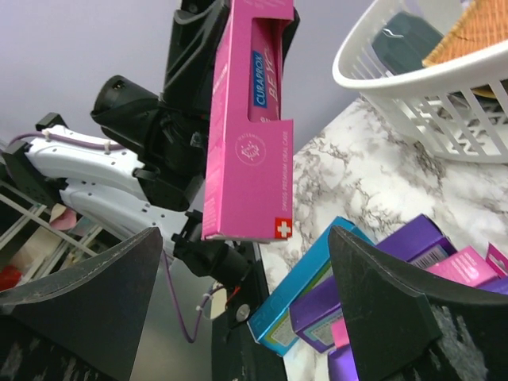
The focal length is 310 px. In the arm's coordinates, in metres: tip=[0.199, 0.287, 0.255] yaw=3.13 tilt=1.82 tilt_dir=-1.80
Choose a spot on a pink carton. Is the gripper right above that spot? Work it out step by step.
Pink carton: at (249, 166)
Spot straight below the gripper: (243, 233)
Offset right in the image ≈ 0.022 m
Offset up in the image ≈ 0.012 m
Image right, in the arm's axes = (cos(yaw), sin(yaw)) = (cos(3.13), sin(3.13)) = (-1.000, 0.012)
Image up, in the arm's axes = (-sin(yaw), cos(yaw)) = (-0.012, -1.000)
Move = offset right × image right + offset up × image up = 0.022 × (-1.000, 0.012) + 0.012 × (-0.012, -1.000) = (-0.022, -0.012) m
New position = tip + move = (0.199, 0.287) + (-0.022, -0.012) = (0.177, 0.275) m
Distance to move = √((-0.022)² + (-0.012)²) = 0.025 m
Lined up (within 0.02 m)? 0.025 ≥ 0.02, so no
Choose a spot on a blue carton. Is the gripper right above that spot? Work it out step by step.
Blue carton: at (271, 327)
Spot straight below the gripper: (243, 233)
Offset right in the image ≈ -0.139 m (as if seen from straight overhead; perspective puts the point's pixel right of the landing spot)
Offset up in the image ≈ 0.121 m (as if seen from straight overhead; perspective puts the point's pixel below the landing spot)
Image right, in the arm's axes = (cos(yaw), sin(yaw)) = (cos(3.13), sin(3.13)) = (-1.000, 0.012)
Image up, in the arm's axes = (-sin(yaw), cos(yaw)) = (-0.012, -1.000)
Move = offset right × image right + offset up × image up = -0.139 × (-1.000, 0.012) + 0.121 × (-0.012, -1.000) = (0.138, -0.123) m
New position = tip + move = (0.199, 0.287) + (0.138, -0.123) = (0.337, 0.164) m
Distance to move = √(0.138² + (-0.123)²) = 0.185 m
Lined up (within 0.02 m)? 0.185 ≥ 0.02, so no
